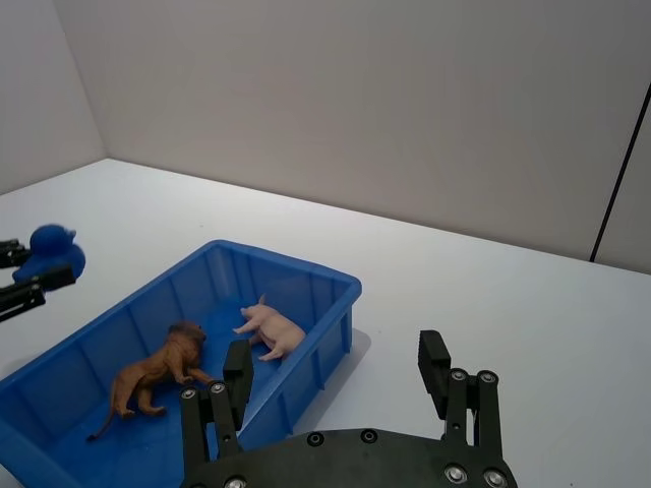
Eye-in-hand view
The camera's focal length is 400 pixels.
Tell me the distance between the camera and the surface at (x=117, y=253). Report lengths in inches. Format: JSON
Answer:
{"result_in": 22.1}
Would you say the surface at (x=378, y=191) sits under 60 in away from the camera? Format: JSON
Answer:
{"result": true}
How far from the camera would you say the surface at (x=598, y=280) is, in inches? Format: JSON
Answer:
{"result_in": 17.2}
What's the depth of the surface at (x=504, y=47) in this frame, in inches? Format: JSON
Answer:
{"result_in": 16.3}
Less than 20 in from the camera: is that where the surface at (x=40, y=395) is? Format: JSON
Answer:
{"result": true}
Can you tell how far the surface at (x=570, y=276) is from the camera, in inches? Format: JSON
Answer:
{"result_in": 17.6}
